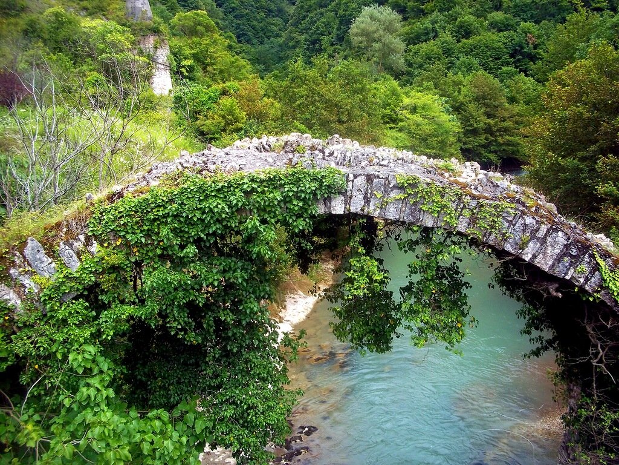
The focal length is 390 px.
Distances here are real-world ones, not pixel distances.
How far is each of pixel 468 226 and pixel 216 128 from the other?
15010mm

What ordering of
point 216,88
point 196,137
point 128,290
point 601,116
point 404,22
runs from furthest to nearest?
point 404,22 → point 216,88 → point 196,137 → point 601,116 → point 128,290

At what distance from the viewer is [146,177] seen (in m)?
5.68

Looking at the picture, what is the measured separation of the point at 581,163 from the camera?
11211mm

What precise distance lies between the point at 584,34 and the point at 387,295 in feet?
86.5

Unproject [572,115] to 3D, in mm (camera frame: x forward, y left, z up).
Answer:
(11367, -7626, 3379)

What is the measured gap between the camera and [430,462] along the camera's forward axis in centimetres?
768

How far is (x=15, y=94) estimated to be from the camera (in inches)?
445

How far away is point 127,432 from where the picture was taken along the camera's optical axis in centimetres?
422

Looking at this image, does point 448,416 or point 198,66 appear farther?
point 198,66

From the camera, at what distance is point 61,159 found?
362 inches

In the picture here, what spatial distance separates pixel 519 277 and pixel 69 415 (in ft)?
21.3

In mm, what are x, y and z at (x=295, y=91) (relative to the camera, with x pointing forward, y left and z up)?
(17688, 614, 6377)

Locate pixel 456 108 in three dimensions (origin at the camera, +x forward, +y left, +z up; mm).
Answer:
(27562, -10320, 8746)

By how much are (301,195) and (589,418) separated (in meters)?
5.87

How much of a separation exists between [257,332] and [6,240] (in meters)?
3.44

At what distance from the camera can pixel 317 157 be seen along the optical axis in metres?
6.05

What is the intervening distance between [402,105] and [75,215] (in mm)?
22902

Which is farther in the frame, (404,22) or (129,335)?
(404,22)

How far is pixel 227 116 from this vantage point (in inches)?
723

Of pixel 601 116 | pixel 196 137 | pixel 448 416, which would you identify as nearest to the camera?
pixel 448 416

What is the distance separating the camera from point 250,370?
584cm

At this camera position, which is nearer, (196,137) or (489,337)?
(489,337)
